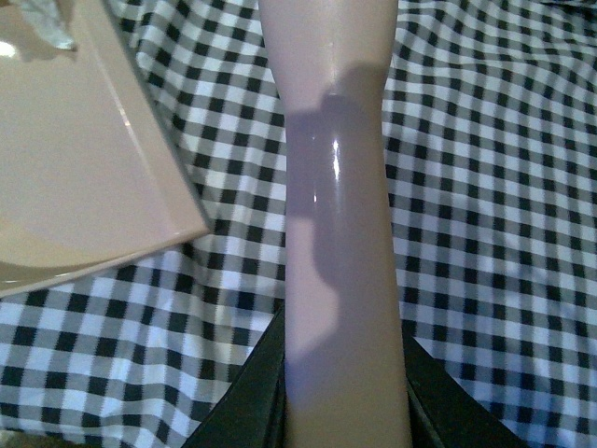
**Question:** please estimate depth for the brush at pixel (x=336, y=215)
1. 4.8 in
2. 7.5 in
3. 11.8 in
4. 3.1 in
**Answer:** 4

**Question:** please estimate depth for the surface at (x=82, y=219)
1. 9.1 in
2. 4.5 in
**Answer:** 1

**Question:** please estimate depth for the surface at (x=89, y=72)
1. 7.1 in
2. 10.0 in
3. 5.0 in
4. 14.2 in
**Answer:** 2

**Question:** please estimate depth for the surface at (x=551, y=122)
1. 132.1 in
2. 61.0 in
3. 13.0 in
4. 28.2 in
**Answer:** 3

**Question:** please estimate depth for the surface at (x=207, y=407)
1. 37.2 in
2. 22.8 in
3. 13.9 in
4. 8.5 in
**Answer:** 4

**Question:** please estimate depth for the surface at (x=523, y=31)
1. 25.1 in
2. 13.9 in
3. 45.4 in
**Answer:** 2

